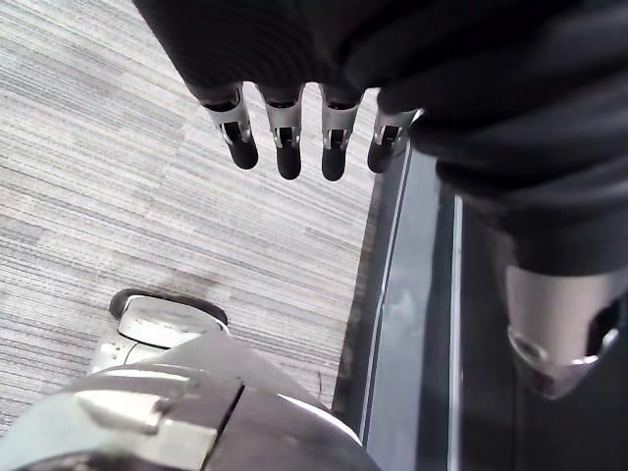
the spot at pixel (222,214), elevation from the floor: 0 inches
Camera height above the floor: 24 inches
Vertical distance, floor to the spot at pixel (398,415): 5 inches
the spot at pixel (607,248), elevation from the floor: 22 inches
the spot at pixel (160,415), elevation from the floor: 19 inches
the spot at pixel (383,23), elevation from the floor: 22 inches
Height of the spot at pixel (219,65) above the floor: 21 inches
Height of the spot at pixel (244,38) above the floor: 22 inches
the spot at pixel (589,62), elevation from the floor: 23 inches
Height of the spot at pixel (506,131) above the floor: 23 inches
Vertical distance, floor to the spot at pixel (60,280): 0 inches
